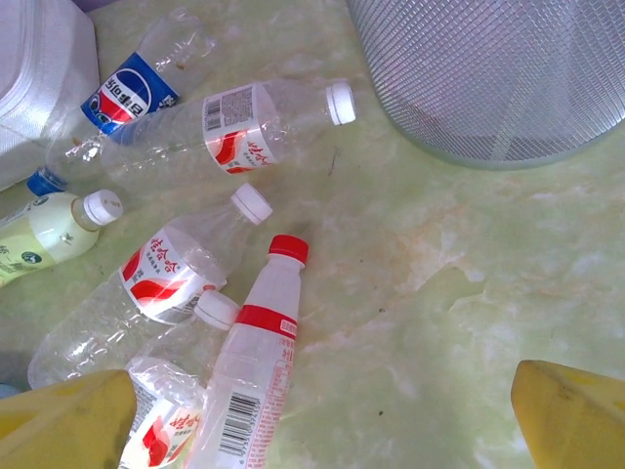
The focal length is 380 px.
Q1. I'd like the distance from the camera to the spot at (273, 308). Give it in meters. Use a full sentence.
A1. The distance between the lens and the spot at (273, 308) is 0.268 m.

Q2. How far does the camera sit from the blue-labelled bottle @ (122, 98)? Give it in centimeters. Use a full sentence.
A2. The estimated depth of the blue-labelled bottle @ (122, 98) from the camera is 35.8 cm.

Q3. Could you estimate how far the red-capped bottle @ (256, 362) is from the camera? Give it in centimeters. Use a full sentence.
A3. From where the picture was taken, the red-capped bottle @ (256, 362) is about 25.1 cm away.

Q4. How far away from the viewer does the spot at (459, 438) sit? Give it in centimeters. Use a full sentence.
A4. In this image, the depth of the spot at (459, 438) is roughly 24.8 cm.

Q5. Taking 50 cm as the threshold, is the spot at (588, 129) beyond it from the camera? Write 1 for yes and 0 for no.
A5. 0

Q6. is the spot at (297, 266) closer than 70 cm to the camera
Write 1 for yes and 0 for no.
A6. 1

